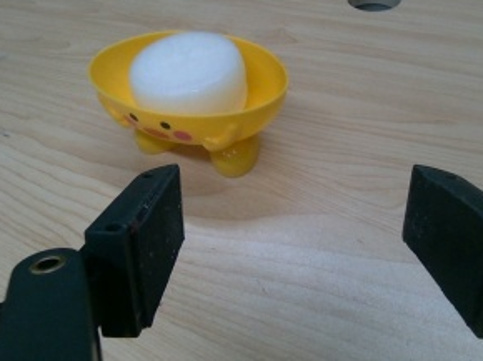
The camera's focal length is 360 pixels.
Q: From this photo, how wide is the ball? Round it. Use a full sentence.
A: For the ball, the width is 6 centimeters.
